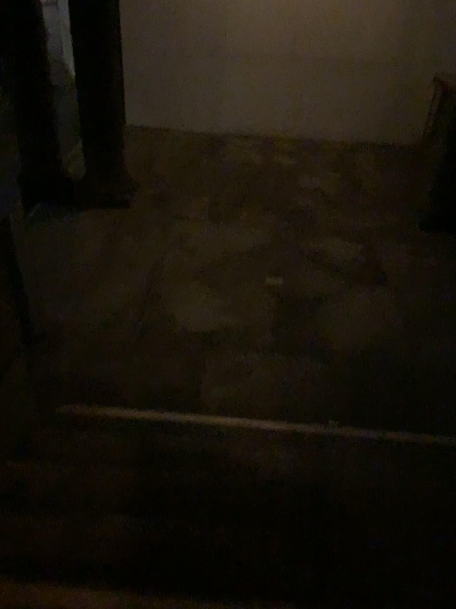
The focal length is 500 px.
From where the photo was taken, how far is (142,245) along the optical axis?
446 cm

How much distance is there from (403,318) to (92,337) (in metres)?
2.24

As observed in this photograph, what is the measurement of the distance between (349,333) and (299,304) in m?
0.45

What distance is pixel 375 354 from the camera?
11.1 ft

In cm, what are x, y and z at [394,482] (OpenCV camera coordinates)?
(68, 75, 205)

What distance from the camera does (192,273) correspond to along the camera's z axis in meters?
4.11

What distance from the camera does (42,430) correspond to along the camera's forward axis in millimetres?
2346

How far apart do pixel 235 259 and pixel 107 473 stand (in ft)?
8.63

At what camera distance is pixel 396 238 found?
4.81 metres

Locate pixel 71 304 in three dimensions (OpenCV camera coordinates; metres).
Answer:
(-1.14, 0.05, 3.67)

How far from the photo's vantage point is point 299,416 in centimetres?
274

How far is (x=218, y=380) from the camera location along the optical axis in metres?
3.09

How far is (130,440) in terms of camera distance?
226cm

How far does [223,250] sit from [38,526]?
3122 mm

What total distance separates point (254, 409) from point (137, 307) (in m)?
1.32

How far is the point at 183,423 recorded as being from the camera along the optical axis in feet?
8.13

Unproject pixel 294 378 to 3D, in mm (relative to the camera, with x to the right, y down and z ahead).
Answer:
(421, 500, 3131)

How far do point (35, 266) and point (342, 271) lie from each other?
2.51m
